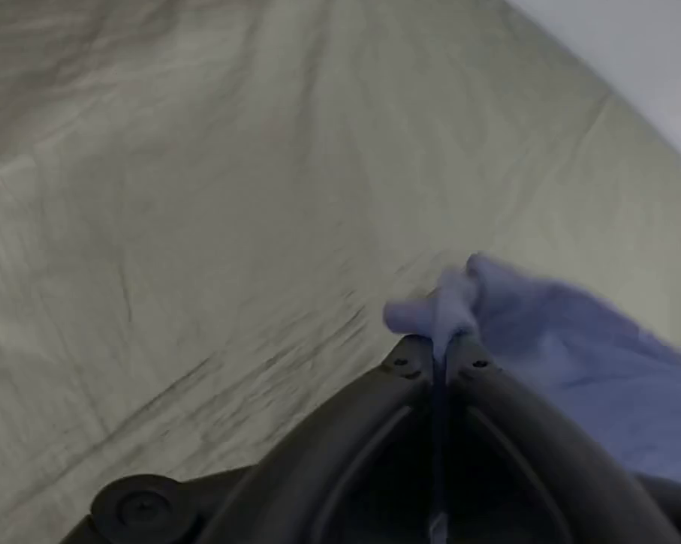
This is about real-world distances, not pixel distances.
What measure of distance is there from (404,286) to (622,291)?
27.9cm

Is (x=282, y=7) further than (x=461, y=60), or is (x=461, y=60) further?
(x=461, y=60)

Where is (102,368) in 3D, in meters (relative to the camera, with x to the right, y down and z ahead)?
(-0.134, 0.060, 0.221)

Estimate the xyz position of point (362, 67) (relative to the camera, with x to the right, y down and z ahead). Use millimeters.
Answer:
(17, -212, 413)

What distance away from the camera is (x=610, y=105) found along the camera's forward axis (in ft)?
2.185

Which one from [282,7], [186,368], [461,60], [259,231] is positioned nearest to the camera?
[186,368]

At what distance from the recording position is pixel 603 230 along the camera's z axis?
44.8 centimetres

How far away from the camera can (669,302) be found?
1.430ft

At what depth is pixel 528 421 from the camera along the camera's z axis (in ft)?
0.239

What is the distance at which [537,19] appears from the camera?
73.5 cm

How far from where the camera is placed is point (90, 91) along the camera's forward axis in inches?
11.08

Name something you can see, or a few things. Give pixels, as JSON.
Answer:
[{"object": "shirt", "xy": [578, 367]}]

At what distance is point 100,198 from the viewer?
0.258 meters

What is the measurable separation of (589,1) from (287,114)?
75.6 centimetres

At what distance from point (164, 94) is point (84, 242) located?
13.8 cm

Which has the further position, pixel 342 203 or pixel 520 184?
pixel 520 184

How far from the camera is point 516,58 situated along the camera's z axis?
0.583 m

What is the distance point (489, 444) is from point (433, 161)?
1.135 feet
